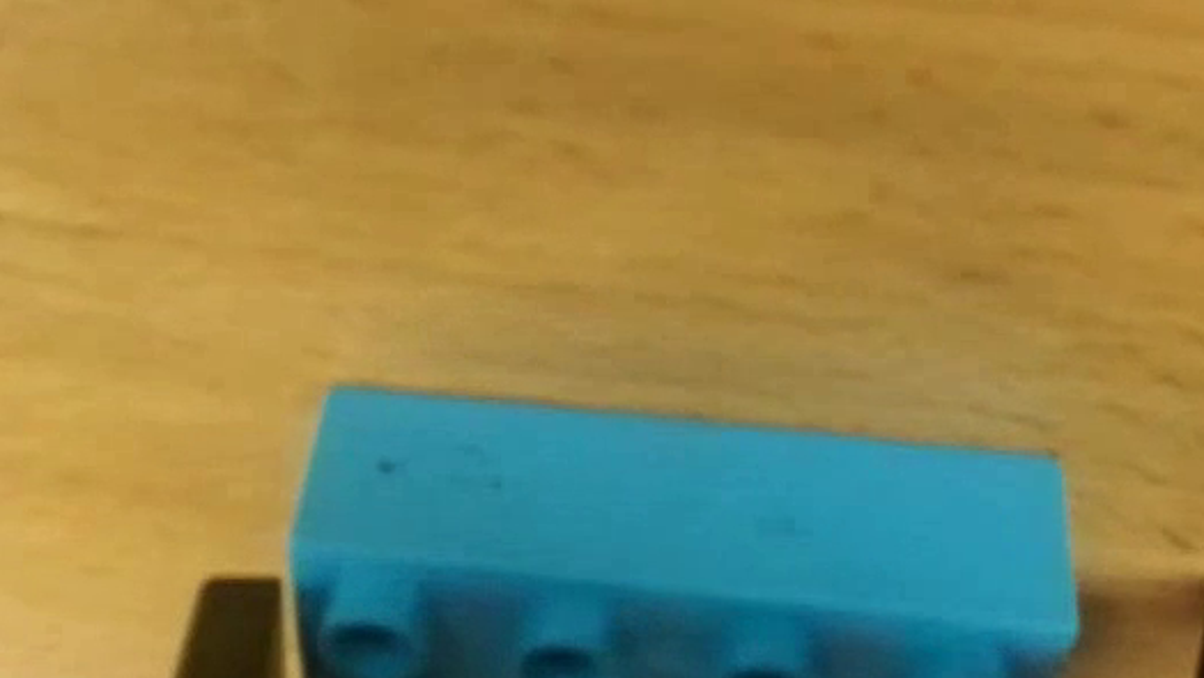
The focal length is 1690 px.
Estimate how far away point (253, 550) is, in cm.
17.0
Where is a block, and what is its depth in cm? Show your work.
Pixel: (692, 529)
Opposite edges: (287, 579), (1066, 662)
Span in the image = √((1066 − 287)² + (662 − 579)²) = 783 px
Real span ≈ 6.3 cm
Distance = focal length × real span / span in the image = 1690 × 6.3 / 783 = 13.6 cm
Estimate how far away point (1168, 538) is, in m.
0.149
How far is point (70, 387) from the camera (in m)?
0.155
